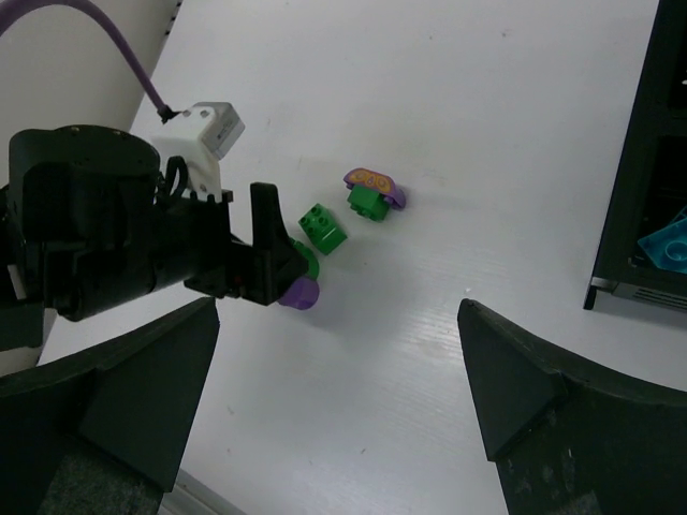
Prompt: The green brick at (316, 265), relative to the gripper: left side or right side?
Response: I'm going with left.

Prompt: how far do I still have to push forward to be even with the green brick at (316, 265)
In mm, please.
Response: Approximately 205 millimeters.

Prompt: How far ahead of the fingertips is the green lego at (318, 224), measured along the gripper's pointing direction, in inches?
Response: 9.2 inches along the approach axis.

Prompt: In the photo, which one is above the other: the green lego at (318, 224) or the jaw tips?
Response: The green lego at (318, 224) appears above the jaw tips in the photo.

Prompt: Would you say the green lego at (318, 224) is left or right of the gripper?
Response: Left.

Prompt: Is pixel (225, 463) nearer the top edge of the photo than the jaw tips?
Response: No.

